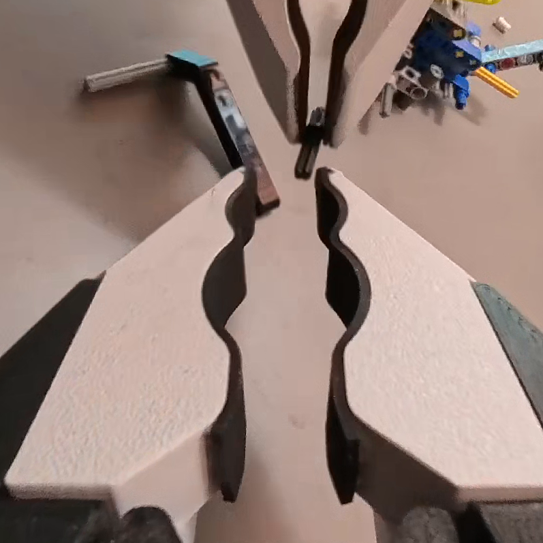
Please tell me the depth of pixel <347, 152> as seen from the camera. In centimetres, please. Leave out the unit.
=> 22.1
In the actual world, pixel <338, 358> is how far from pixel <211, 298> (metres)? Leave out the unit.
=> 0.027
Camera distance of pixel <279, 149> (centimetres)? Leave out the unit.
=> 20.5
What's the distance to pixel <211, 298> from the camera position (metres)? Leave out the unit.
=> 0.096
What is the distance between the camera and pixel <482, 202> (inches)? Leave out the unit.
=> 9.9
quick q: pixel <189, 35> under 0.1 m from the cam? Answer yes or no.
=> no
